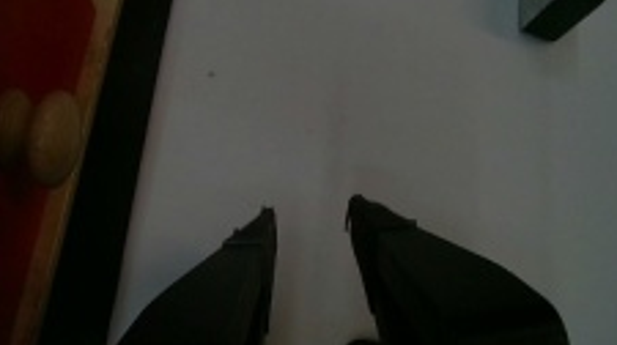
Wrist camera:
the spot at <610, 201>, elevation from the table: 0.0 cm.
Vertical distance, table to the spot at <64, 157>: 5.2 cm.
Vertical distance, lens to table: 18.5 cm.
